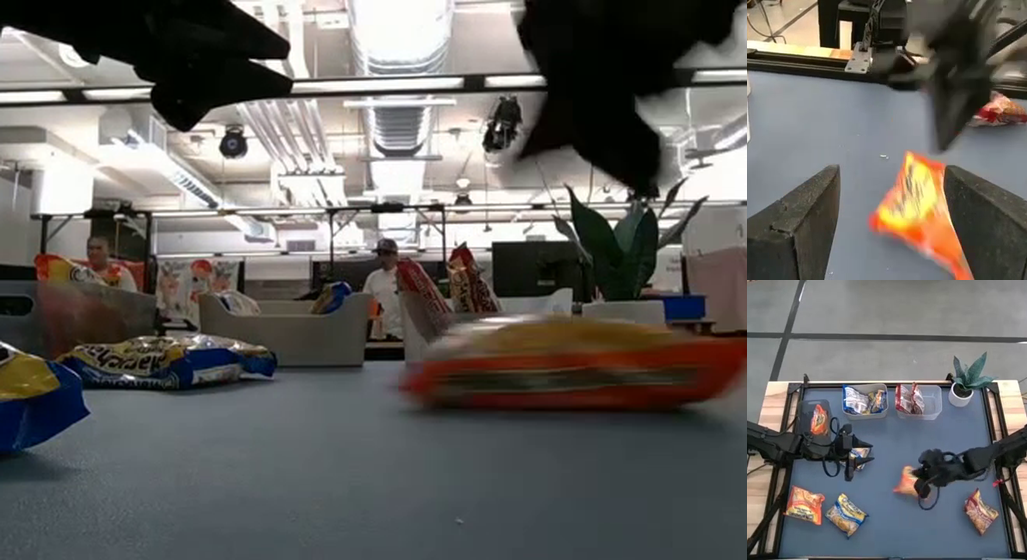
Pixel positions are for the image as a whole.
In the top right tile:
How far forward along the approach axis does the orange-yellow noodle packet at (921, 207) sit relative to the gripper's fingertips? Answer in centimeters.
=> approx. 16.9 cm
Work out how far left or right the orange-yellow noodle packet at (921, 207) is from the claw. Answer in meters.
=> right: 0.050 m
